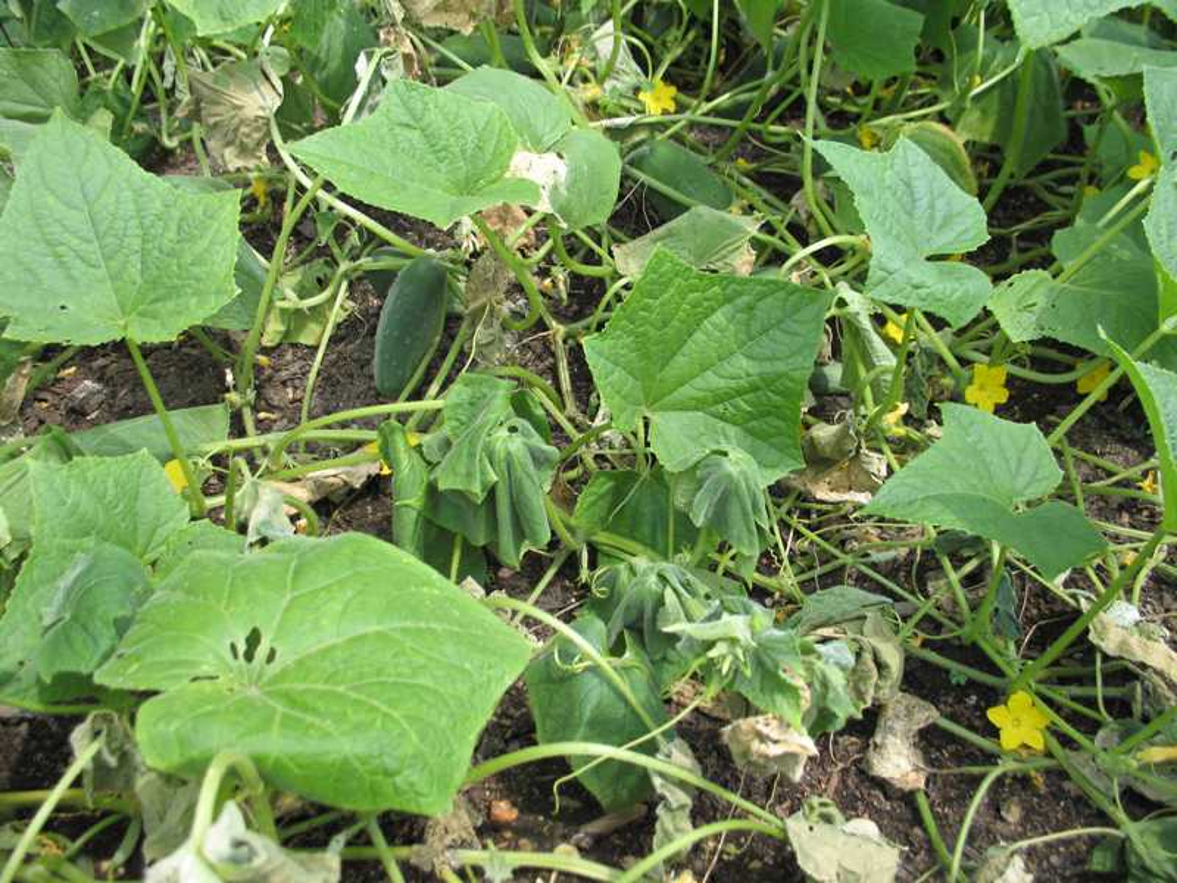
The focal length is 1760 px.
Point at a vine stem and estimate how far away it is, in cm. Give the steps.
Position in the image: (621, 757)
Opposite edges: (477, 766), (780, 821)
Span in the image = sqrt((780 - 477)^2 + (821 - 766)^2) = 308 px
Physical span: about 15.4 cm
Distance from the camera = focal length * physical span / span in the image = 1760 * 15.4 / 308 = 88.0 cm
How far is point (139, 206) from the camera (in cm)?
97.2
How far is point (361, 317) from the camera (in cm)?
120.8
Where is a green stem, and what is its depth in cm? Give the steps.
Position in the image: (168, 430)
Opposite edges: (128, 337), (203, 515)
Span in the image = sqrt((203 - 128)^2 + (515 - 337)^2) = 193 px
Physical span: about 11.1 cm
Distance from the camera = focal length * physical span / span in the image = 1760 * 11.1 / 193 = 101.2 cm
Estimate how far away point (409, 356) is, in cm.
114.9
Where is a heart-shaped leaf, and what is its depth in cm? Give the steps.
Position in the image: (318, 670)
Opposite edges: (115, 652), (503, 688)
Span in the image = sqrt((503 - 115)^2 + (688 - 652)^2) = 390 px
Physical span: about 17.5 cm
Distance from the camera = focal length * physical span / span in the image = 1760 * 17.5 / 390 = 79.0 cm
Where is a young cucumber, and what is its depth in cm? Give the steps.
Position in the image: (409, 324)
Opposite edges: (386, 395), (431, 258)
Span in the image = sqrt((431 - 386)^2 + (395 - 258)^2) = 144 px
Physical span: about 9.4 cm
Distance from the camera = focal length * physical span / span in the image = 1760 * 9.4 / 144 = 114.9 cm
